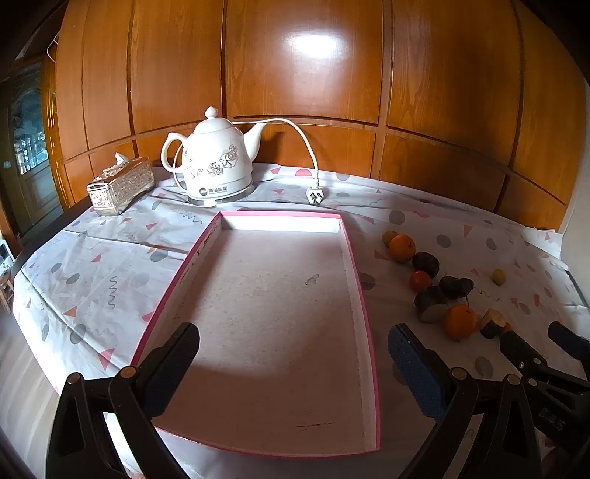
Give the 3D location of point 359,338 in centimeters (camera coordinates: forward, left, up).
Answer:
(18.7, -5.9, -7.2)

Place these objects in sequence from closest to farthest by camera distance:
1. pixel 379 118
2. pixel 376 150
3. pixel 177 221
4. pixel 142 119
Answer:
pixel 177 221 < pixel 379 118 < pixel 376 150 < pixel 142 119

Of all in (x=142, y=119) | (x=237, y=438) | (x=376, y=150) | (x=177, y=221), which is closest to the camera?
(x=237, y=438)

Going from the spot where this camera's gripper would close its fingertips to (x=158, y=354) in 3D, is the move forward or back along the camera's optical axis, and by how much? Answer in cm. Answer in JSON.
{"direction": "back", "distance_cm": 5.7}

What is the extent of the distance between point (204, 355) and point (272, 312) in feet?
0.260

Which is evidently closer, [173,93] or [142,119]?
[173,93]

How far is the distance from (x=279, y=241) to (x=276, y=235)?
0.017 metres

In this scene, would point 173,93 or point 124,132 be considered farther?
point 124,132

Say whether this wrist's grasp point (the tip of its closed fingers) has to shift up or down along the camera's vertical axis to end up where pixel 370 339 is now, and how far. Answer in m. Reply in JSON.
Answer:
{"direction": "down", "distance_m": 0.031}

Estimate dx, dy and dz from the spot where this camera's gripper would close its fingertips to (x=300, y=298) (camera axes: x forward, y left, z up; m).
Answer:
(0.107, -0.008, -0.009)

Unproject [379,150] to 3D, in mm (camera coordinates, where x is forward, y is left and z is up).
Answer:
(471, -205, 253)

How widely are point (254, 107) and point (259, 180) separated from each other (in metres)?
0.190

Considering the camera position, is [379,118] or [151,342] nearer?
[151,342]

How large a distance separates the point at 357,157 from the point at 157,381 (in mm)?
550

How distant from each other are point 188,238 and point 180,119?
439 mm

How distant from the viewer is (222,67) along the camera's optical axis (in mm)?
403

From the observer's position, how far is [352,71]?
0.361 meters

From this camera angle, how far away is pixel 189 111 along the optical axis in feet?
1.600

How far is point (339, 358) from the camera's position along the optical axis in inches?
7.14

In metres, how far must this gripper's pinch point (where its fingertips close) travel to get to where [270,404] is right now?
0.083

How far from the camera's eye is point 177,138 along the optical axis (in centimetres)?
38.6

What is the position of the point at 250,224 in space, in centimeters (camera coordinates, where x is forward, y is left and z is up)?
(34.3, 6.5, 4.9)

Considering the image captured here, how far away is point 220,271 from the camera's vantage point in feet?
0.883

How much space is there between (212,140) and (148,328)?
351mm

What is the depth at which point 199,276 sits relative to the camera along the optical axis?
0.850ft

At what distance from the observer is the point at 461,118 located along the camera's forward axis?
0.346m

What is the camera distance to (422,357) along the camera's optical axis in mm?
73
